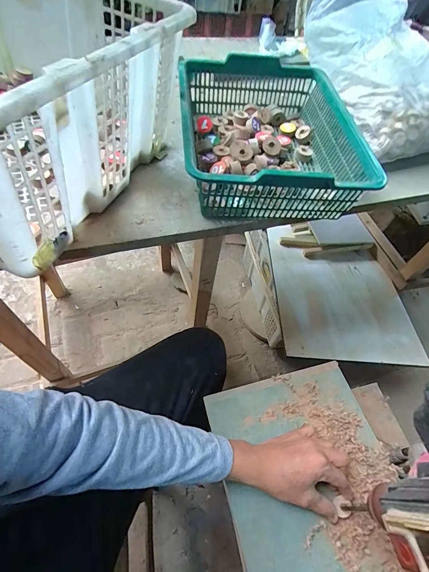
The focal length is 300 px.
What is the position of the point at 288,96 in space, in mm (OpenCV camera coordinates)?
(123, -317, 507)

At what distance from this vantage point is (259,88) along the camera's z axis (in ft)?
1.625

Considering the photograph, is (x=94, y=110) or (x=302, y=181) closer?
(x=94, y=110)

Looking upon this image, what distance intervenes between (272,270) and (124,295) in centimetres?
59.4

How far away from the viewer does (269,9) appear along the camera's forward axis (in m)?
1.993

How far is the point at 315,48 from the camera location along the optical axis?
0.555 meters

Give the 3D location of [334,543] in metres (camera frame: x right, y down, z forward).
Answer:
(0.152, 0.327, 0.386)

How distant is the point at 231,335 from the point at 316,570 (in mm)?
807

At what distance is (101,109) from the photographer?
27.9 cm

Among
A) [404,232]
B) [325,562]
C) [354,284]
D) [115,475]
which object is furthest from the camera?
[404,232]

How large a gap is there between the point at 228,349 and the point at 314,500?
76.1 cm

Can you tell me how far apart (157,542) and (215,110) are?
0.998 meters

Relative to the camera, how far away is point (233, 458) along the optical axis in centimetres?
37.2

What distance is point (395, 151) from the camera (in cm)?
45.3

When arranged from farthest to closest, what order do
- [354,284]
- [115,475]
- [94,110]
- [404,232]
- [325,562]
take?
[404,232], [354,284], [325,562], [115,475], [94,110]

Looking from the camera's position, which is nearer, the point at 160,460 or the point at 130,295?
the point at 160,460

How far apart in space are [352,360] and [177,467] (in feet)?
1.928

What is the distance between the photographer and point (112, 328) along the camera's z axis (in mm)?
1137

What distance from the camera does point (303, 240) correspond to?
1017 millimetres

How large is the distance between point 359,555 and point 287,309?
1.790ft

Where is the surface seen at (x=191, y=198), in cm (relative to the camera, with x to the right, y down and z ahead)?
(-3.1, -11.8, 41.2)

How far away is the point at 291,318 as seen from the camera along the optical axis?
33.00 inches

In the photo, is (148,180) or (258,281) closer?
(148,180)
